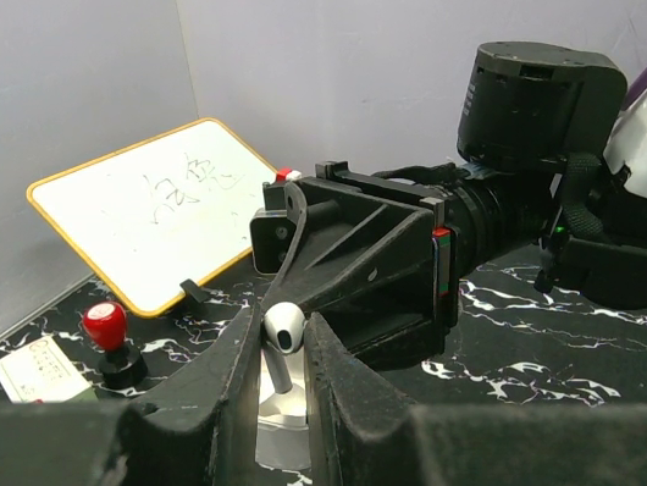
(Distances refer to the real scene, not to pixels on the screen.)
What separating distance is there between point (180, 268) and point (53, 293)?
19.7 centimetres

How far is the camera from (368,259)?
0.607 ft

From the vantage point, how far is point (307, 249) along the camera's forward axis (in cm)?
21.5

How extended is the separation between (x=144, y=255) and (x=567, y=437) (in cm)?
52.1

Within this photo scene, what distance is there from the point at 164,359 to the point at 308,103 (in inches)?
16.10

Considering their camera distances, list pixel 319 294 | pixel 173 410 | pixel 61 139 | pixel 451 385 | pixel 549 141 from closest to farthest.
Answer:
pixel 173 410
pixel 319 294
pixel 549 141
pixel 451 385
pixel 61 139

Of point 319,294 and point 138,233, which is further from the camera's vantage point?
point 138,233

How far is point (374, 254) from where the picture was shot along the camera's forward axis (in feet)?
0.611

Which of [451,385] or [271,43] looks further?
[271,43]

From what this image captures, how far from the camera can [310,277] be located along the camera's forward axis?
188 millimetres

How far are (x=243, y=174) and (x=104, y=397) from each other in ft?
1.144

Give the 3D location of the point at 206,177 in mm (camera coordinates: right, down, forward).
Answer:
(-153, -85, 623)

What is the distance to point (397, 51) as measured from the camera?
597 mm

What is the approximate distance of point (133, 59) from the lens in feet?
2.162

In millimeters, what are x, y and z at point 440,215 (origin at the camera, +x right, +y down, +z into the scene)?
(50, -12, 211)

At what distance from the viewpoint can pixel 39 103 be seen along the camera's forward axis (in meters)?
0.545

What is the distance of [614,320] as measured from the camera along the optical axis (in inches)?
18.00

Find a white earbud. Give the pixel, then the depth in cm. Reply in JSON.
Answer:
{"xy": [283, 326], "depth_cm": 14.0}
